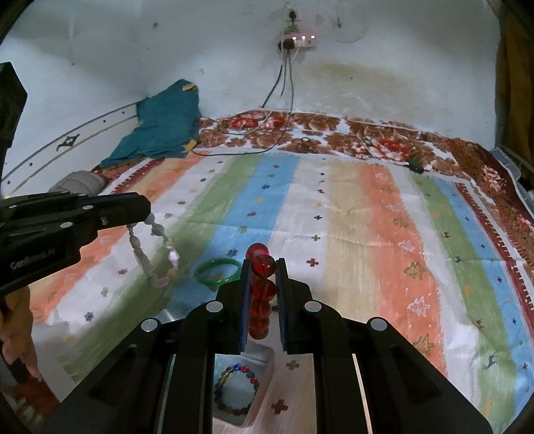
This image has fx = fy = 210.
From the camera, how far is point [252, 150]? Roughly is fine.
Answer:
I'd estimate 756 millimeters.
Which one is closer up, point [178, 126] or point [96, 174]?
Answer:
Point [96, 174] is the nearer one.
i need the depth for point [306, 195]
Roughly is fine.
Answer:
I'd estimate 500 millimeters.
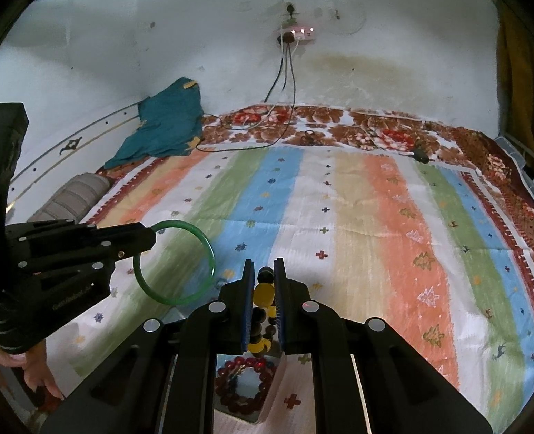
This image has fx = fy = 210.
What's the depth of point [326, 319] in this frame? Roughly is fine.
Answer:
70 millimeters, roughly.
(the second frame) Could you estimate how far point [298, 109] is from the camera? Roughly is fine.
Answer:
Around 885 millimeters.
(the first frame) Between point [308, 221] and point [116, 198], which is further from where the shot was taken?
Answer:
Point [308, 221] is farther.
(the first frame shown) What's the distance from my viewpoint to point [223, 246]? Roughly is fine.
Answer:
Roughly 382 millimeters.
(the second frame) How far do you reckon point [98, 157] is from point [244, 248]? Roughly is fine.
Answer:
Around 986 millimeters, point to point.
